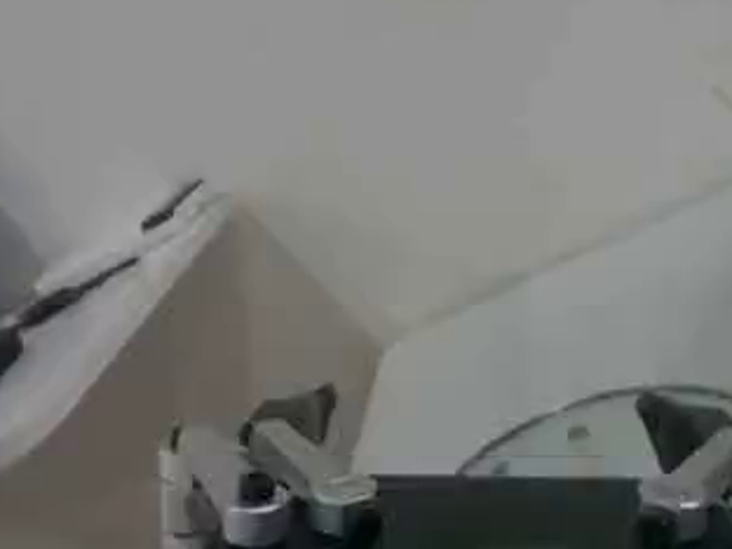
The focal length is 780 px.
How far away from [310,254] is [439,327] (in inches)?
5.62

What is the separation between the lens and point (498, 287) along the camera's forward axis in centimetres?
73.5

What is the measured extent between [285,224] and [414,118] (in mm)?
164

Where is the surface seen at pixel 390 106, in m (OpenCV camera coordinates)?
(0.023, -0.149, 0.683)

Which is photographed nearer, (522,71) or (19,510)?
(522,71)

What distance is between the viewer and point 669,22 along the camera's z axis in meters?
0.604

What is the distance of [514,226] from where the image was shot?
707 millimetres

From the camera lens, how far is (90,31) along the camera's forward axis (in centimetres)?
71.1

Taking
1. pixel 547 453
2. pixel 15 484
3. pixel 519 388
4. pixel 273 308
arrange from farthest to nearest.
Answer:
pixel 15 484 > pixel 273 308 > pixel 519 388 > pixel 547 453

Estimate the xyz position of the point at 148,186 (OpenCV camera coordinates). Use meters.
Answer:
(-0.204, -0.085, 0.764)

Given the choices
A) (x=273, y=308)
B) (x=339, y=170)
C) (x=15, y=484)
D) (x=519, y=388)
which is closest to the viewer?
(x=519, y=388)

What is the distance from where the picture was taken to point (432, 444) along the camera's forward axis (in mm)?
586

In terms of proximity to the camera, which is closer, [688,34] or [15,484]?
[688,34]

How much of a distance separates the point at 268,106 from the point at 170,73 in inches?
3.68

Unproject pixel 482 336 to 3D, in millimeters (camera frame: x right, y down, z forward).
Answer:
(103, 54, 681)

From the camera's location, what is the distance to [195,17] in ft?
2.248

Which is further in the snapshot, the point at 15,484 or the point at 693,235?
the point at 15,484

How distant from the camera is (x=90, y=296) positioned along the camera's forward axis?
2.165 feet

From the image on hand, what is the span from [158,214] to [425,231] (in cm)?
24.0

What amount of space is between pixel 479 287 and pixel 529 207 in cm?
9.4

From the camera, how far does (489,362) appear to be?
637 mm

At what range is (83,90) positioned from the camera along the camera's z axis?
0.736 m

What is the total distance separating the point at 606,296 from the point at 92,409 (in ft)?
1.871
